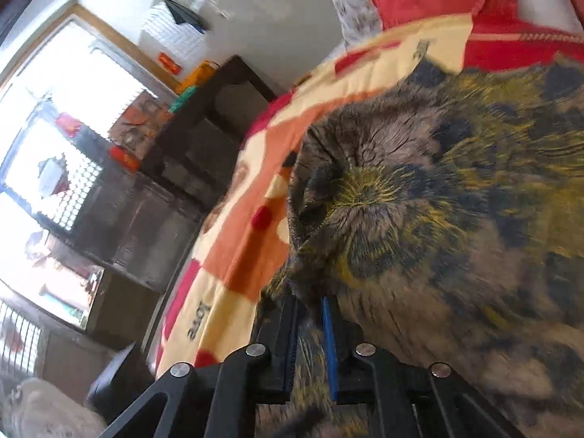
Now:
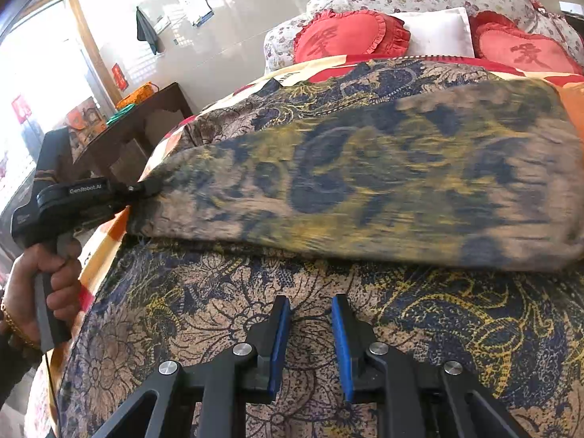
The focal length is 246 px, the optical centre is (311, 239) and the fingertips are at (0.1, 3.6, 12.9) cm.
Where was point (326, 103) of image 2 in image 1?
[556, 134]
